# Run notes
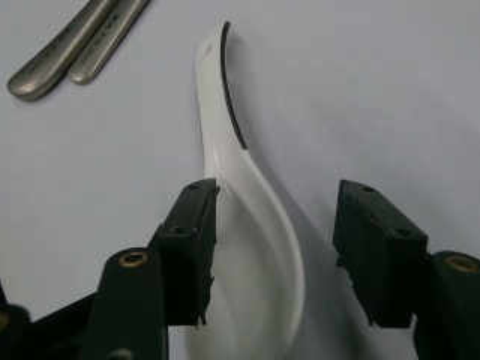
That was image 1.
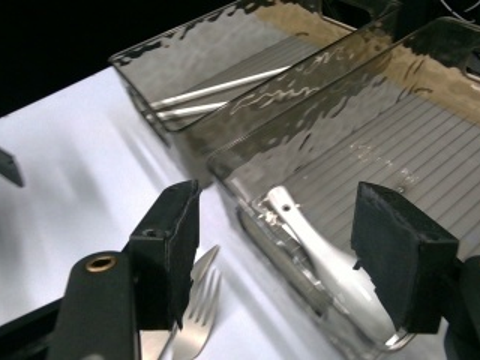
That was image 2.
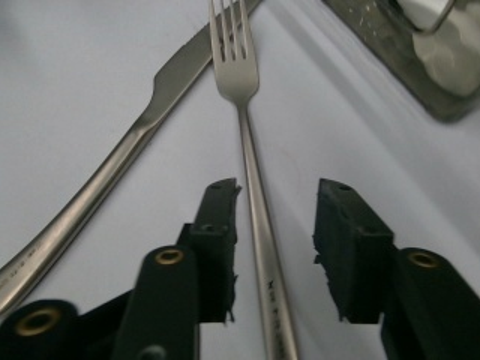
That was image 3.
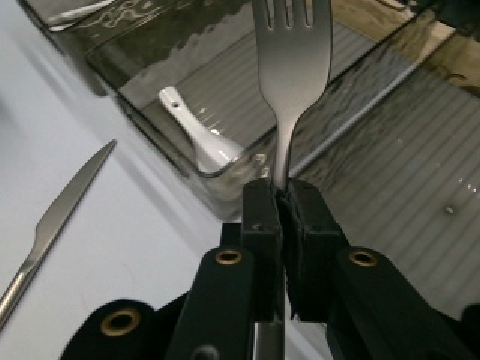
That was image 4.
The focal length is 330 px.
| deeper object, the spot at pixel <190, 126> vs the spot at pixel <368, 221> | The spot at pixel <190, 126>. |
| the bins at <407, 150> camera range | 10.4 inches. |
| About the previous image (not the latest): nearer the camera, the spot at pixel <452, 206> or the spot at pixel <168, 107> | The spot at pixel <452, 206>. |
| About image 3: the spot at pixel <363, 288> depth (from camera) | 2.9 inches. |
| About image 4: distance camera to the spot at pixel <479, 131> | 10.5 inches. |
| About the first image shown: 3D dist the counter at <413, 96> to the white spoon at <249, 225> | 3.3 inches. |
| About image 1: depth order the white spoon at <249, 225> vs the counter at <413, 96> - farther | The counter. |
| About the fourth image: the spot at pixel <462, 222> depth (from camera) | 9.2 inches. |
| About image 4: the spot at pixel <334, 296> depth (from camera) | 2.8 inches. |
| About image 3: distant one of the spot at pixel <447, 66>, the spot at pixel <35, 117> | The spot at pixel <35, 117>. |
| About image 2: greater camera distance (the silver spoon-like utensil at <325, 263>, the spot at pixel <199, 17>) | The spot at pixel <199, 17>. |
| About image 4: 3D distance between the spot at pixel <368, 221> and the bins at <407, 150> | 2.9 inches. |
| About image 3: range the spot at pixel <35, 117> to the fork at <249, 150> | 4.7 inches. |
